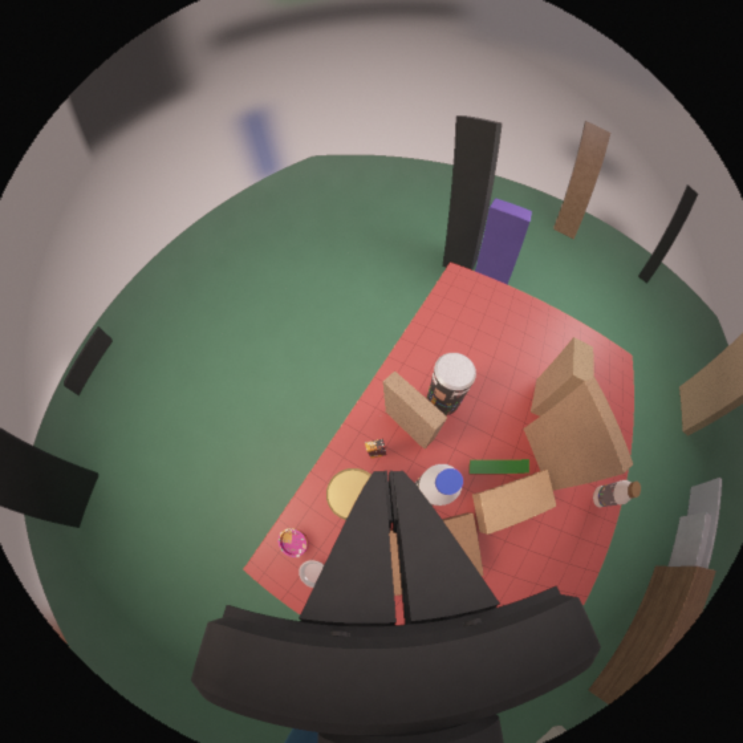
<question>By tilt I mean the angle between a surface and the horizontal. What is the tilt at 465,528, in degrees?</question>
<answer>0</answer>
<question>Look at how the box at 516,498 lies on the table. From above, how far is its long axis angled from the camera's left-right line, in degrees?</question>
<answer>8</answer>
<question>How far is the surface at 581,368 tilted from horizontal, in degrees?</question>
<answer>0</answer>
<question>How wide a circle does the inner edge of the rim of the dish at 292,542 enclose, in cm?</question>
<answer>4.7</answer>
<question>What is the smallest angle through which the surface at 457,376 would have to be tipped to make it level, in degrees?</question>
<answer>0</answer>
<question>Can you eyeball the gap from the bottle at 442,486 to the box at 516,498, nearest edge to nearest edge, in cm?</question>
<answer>5.1</answer>
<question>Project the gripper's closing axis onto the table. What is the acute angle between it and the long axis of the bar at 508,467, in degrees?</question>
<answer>7</answer>
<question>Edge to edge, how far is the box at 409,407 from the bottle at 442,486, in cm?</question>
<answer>4.5</answer>
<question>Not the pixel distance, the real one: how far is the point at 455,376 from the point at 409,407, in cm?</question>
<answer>8.7</answer>
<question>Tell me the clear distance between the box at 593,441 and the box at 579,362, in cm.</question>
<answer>2.3</answer>
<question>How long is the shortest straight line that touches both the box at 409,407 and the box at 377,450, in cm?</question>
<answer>4.9</answer>
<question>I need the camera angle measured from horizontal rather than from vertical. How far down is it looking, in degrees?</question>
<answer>60</answer>
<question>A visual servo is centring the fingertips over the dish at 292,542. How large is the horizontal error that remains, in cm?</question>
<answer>19.7</answer>
